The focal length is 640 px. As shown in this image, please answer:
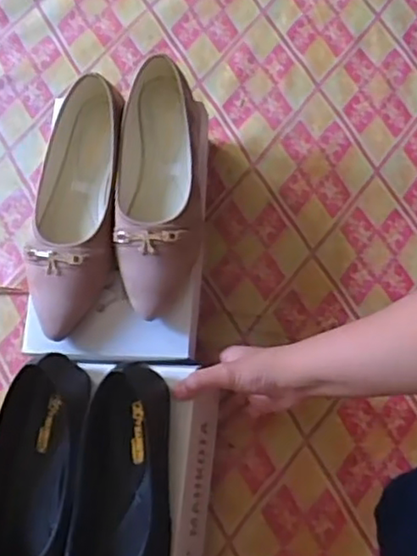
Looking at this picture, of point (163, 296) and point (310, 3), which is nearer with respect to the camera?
point (163, 296)

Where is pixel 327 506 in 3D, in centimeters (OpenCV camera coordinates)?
(12.5, 23.8, 67.3)

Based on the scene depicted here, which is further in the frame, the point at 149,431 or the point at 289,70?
the point at 289,70

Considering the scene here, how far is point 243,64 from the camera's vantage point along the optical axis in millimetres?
805

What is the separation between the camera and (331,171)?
763mm

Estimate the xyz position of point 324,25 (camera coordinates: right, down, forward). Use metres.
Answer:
(0.152, -0.331, 0.813)

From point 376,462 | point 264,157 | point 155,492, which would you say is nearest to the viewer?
point 155,492

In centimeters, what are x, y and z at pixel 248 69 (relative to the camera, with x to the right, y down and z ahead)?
(5.2, -26.7, 80.3)

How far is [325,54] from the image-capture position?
2.637 ft

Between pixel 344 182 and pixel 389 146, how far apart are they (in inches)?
2.99

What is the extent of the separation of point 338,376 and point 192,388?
13.5 centimetres

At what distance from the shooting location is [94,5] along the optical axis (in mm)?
843

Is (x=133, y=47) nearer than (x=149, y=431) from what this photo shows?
No

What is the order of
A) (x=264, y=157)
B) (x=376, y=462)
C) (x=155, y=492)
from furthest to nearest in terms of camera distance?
(x=264, y=157) > (x=376, y=462) > (x=155, y=492)

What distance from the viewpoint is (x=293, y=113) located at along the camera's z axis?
785 millimetres

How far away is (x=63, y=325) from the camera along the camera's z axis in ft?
2.027

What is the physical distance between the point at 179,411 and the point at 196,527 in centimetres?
11.2

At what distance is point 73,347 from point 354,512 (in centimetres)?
33.5

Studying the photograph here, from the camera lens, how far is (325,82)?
0.789 m

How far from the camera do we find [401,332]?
0.484 m

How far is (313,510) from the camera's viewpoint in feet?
2.207

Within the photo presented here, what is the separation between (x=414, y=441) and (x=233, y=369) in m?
0.231

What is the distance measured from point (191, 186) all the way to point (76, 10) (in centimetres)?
36.9
